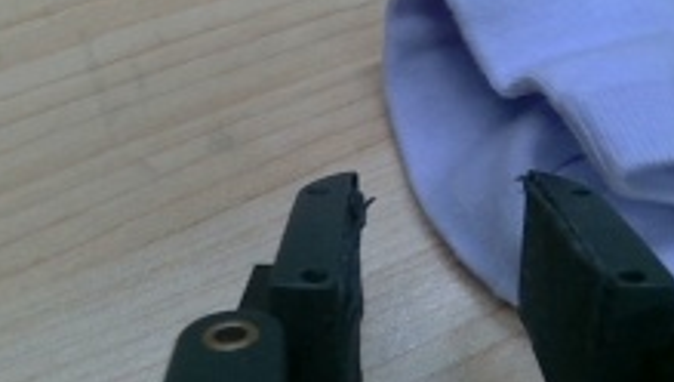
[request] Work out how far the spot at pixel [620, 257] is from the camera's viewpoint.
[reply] Around 7.4 centimetres
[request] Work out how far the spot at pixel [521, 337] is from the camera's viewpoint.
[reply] Around 12.6 centimetres
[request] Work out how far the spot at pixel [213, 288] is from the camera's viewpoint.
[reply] Around 13.0 centimetres
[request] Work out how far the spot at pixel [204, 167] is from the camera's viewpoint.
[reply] Around 14.2 centimetres
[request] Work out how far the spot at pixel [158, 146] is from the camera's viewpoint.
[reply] Around 14.4 centimetres
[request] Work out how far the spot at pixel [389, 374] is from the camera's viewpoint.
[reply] Around 12.3 centimetres
